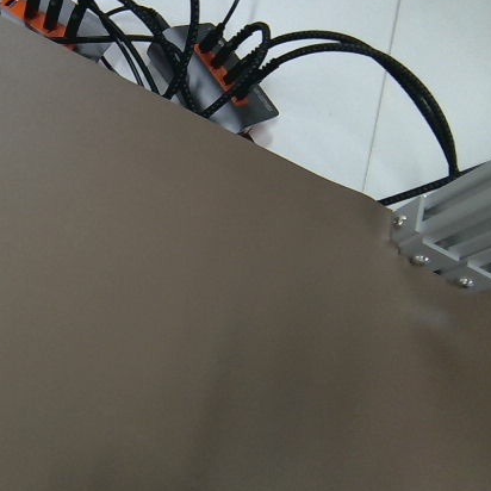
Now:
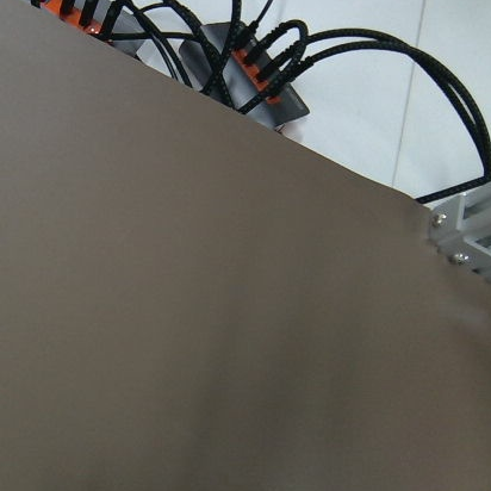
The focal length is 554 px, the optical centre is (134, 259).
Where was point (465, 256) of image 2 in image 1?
[425, 258]
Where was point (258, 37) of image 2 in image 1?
[226, 38]
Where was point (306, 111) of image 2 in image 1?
[276, 112]
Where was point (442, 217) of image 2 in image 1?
[403, 218]
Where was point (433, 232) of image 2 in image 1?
[394, 234]
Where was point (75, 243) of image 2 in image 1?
[30, 248]
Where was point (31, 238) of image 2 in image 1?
out of view
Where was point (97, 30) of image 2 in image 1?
[61, 33]
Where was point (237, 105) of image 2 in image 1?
[203, 107]
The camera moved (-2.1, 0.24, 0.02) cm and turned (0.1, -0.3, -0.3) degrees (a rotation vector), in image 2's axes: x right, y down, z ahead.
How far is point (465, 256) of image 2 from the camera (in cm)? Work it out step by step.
Same point in image 1: (425, 258)
Lens distortion: small
Without the rotation = (425, 258) rotated by (-0.1, 0.3, 0.3) degrees = (429, 261)
Shift in x = 429 − 465 = -36 px
Pixels from centre = 429 − 134 = 295 px
Depth = (focal length × move right − pixels from centre × move ahead) ÷ shift = (554 × (-2.1) − 295 × 0.02) ÷ (-36) = (-1163.4 − 5.9) ÷ (-36) = -1169.3 ÷ (-36) = 32.5 cm
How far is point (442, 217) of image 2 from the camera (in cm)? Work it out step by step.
Same point in image 1: (403, 218)
Lens distortion: small
Without the rotation = (403, 218) rotated by (-0.1, 0.3, 0.3) degrees = (407, 220)
Shift in x = 407 − 442 = -35 px
Pixels from centre = 407 − 134 = 273 px
Depth = (focal length × move right − pixels from centre × move ahead) ÷ shift = (554 × (-2.1) − 273 × 0.02) ÷ (-35) = (-1163.4 − 5.46) ÷ (-35) = -1168.86 ÷ (-35) = 33.4 cm
